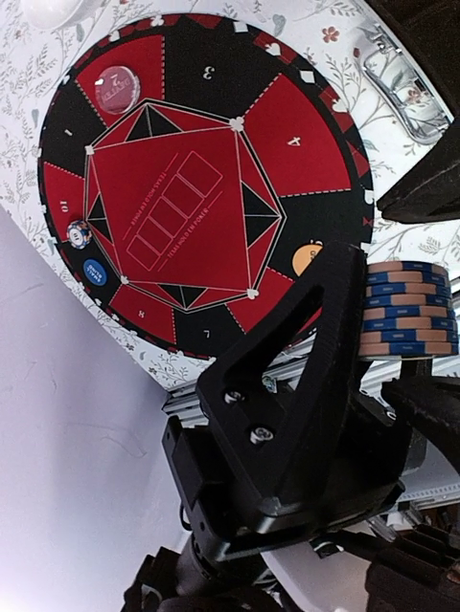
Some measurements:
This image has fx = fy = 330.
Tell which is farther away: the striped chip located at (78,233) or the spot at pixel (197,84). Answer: striped chip located at (78,233)
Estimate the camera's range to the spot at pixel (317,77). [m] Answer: 0.245
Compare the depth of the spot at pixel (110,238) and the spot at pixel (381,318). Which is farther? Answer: spot at pixel (110,238)
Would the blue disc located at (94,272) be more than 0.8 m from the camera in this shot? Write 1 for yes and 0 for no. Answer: 0
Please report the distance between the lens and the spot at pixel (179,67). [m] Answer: 0.278
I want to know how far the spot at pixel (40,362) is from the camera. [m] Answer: 0.529
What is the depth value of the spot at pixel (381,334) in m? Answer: 0.083
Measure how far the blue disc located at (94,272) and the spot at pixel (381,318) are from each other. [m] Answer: 0.491
